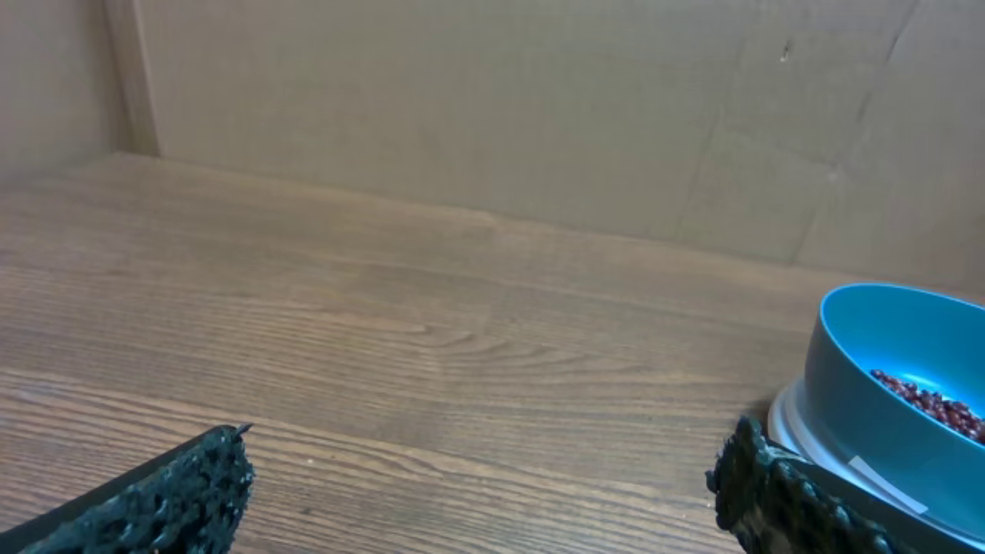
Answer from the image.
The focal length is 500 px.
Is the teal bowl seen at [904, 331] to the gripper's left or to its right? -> right
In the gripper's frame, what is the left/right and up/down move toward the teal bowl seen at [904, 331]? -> right: 28.2 cm, then down: 11.0 cm
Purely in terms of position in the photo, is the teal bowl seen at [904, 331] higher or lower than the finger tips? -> higher
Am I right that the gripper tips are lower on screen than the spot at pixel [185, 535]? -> no
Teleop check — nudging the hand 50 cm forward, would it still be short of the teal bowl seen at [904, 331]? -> no
